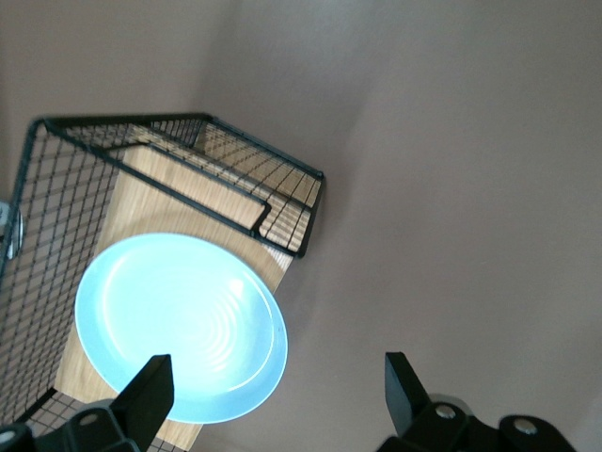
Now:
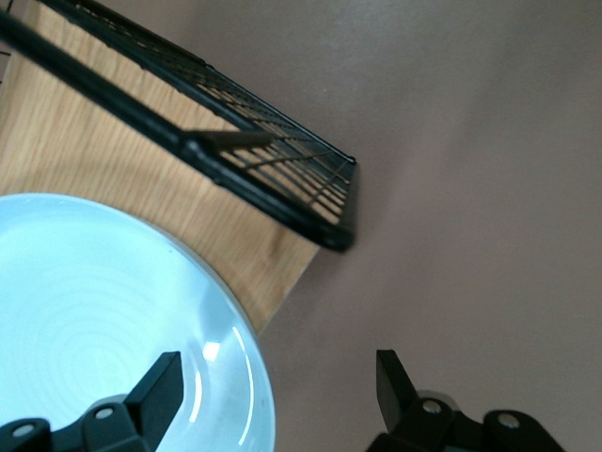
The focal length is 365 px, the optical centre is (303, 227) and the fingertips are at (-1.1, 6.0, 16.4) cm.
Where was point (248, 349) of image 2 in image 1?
[269, 301]
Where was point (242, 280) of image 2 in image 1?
[260, 266]
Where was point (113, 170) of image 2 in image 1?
[184, 214]
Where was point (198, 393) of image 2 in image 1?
[242, 329]
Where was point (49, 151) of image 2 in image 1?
[147, 208]
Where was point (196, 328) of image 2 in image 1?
[239, 294]
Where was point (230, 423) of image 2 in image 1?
[262, 343]
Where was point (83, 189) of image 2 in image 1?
[168, 226]
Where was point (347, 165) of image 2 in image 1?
[316, 181]
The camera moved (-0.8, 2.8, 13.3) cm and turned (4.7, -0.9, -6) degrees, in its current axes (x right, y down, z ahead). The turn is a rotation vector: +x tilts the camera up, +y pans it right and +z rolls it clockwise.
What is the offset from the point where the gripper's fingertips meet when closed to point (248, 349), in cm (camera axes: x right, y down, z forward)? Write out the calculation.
Match in image 1: (269, 301)
Lens distortion: small, but the shift is too small to rely on once the turn is undone
Depth by eye: about 15.4 cm
Right of the camera = (x - centre x) * depth / focal length = (248 - 303) * 15.4 / 365 = -2.3 cm
Down from the camera = (y - centre y) * depth / focal length = (349 - 227) * 15.4 / 365 = 5.1 cm
From the fingertips = (right, down, depth) - fingertips = (-2.3, 5.1, 15.4) - (-1.1, 6.0, 16.4) = (-1.2, -0.9, -1.0) cm
Between the fingers? yes
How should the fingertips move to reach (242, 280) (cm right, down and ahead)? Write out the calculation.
Match in image 1: (260, 266)
Lens distortion: small
Without the rotation = (260, 266) rotated by (-4.7, 0.9, 6) degrees = (260, 292)
Disparity in x = 260 - 242 = 18 px
Pixels from centre = 260 - 303 = -43 px
Depth = (focal length * move right - pixels from centre * move ahead) / disparity = (365 * (-0.8) - (-43) * 13.3) / 18 = (-292 - (-571.9)) / 18 = 279.9 / 18 = 15.5 cm
Right of the camera = (x - centre x) * depth / focal length = (242 - 303) * 15.5 / 365 = -2.6 cm
Down from the camera = (y - centre y) * depth / focal length = (280 - 227) * 15.5 / 365 = 2.3 cm
From the fingertips = (right, down, depth) - fingertips = (-2.6, 2.3, 15.5) - (-1.1, 6.0, 16.4) = (-1.5, -3.7, -0.9) cm
Between the fingers? no
